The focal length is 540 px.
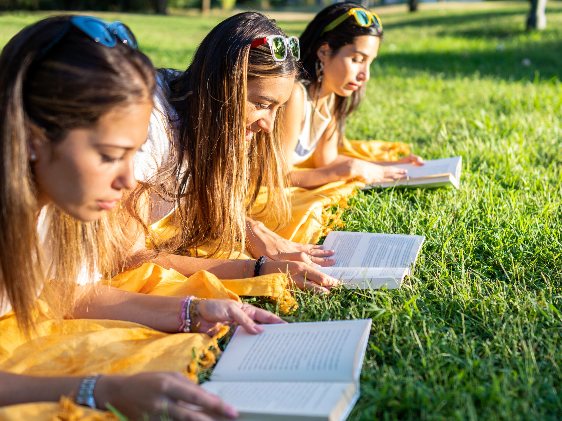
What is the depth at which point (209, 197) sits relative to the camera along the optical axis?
2590 mm

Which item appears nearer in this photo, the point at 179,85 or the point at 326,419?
the point at 326,419

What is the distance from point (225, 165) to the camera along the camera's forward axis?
2549mm

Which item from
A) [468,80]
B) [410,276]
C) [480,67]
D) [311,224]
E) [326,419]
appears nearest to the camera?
[326,419]

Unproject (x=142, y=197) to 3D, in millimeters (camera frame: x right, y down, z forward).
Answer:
(-622, -59, 2411)

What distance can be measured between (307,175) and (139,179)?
161 cm

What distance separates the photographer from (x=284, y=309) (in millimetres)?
2226

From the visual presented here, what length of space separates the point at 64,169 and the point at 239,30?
1267 mm

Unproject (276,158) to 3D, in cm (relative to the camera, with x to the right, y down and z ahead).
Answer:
(-3, -28, 289)

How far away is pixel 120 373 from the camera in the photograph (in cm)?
177

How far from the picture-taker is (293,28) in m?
17.8

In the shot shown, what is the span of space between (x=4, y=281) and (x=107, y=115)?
2.00 feet

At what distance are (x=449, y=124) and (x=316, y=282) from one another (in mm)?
3430

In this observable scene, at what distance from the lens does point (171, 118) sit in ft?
8.37

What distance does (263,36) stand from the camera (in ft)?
8.24

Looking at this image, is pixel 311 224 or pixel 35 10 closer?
pixel 311 224

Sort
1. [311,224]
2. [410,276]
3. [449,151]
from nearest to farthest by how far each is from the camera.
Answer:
[410,276] → [311,224] → [449,151]

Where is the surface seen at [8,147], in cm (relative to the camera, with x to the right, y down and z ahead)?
(-74, -17, 145)

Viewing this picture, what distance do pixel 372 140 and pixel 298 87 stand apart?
1.49 metres

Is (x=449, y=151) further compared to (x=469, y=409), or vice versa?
(x=449, y=151)

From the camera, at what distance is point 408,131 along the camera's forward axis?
5.17m

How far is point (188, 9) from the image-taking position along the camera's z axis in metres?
35.2

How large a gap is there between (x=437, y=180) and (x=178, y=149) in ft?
5.66
